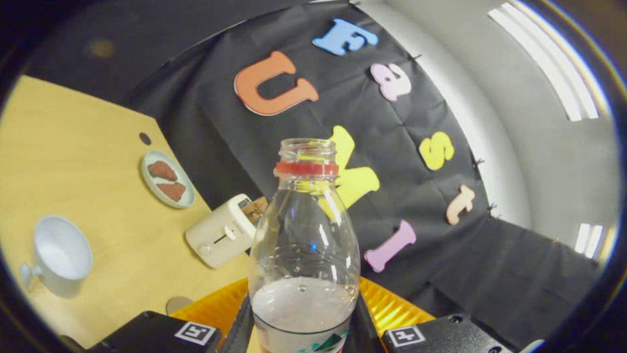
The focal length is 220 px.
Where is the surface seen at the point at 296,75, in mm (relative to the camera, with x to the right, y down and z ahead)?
(-67, -497, 829)

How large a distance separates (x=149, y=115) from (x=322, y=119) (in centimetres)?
73.2

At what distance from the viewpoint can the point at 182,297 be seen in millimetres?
273

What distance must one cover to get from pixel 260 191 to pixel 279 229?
2.320ft

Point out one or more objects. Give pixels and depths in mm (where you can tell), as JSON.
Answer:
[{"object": "small pale plate", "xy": [150, 185], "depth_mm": 408}, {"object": "wooden table", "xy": [67, 146]}, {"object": "cream toaster", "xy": [222, 231], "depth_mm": 416}]

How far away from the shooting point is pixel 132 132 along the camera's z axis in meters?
0.482

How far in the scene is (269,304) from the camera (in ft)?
0.279

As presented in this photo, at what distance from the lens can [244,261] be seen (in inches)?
23.26

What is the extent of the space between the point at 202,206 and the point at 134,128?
390 millimetres

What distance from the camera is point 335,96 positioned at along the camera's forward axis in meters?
0.872

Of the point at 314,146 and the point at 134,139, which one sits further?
the point at 134,139

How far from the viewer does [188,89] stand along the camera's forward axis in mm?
706

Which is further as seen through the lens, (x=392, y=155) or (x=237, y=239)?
(x=392, y=155)

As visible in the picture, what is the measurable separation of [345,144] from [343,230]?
807 mm

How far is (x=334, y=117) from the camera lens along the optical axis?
868 mm

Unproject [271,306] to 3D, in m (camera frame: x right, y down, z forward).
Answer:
(-0.019, 0.071, 0.084)

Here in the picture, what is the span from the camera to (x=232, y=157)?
0.754 meters

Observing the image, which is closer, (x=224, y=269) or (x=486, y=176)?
(x=224, y=269)
